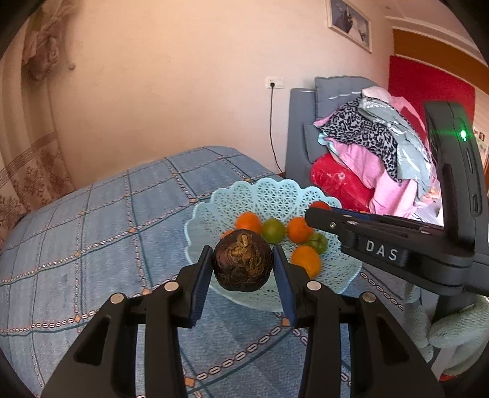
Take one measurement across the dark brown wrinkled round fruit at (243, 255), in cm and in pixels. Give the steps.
Real span: about 3.9 cm
Edges: (241, 291), (245, 229)
Apparent span = sqrt((245 - 241)^2 + (291 - 229)^2) = 62 px
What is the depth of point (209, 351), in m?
0.15
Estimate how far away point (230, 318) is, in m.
0.18
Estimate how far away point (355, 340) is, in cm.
5.1
